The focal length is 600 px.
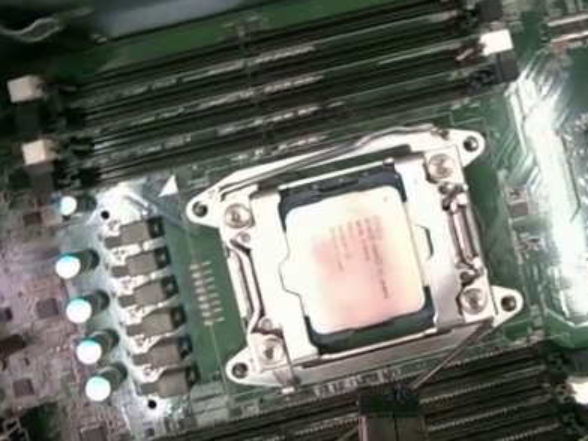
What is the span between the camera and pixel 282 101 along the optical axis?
7.82 inches

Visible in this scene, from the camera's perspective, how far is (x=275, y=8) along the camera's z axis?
200 millimetres

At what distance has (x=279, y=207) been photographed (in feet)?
0.651

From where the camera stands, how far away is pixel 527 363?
196 mm

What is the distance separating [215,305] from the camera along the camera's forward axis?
20.7 cm

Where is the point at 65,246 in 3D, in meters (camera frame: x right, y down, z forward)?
(-0.077, 0.009, 0.210)

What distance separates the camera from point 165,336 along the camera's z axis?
207 mm

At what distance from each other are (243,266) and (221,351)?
0.031m

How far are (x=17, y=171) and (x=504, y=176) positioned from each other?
0.166m

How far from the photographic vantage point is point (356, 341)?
0.203 m

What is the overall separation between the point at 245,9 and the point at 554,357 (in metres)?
0.154

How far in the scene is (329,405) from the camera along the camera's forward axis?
204mm

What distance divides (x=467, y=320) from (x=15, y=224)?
155mm

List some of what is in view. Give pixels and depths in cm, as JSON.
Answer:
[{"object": "green motherboard", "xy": [584, 209], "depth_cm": 19.6}, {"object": "cpu", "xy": [347, 260], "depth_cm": 19.5}]

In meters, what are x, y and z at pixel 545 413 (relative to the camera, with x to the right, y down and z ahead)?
(0.084, 0.065, 0.195)
